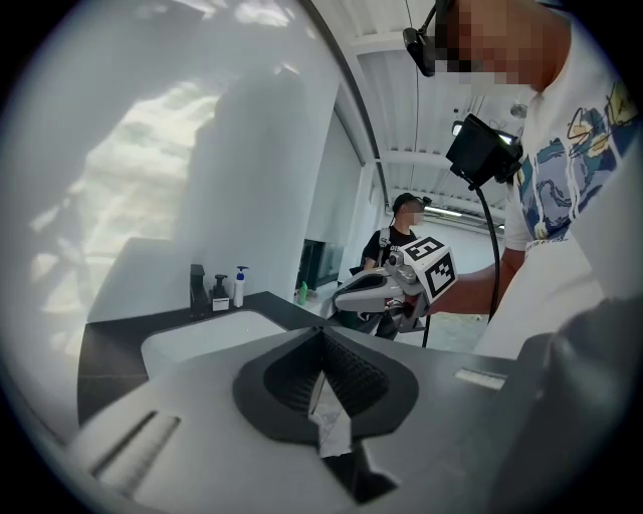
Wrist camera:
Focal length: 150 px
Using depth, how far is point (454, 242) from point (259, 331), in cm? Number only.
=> 458.7
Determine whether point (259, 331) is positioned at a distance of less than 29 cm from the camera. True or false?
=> False.
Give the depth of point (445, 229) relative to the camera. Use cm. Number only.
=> 332.1
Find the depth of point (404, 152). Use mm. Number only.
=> 2070
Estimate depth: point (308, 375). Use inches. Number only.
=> 3.3
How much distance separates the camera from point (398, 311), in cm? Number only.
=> 22.2
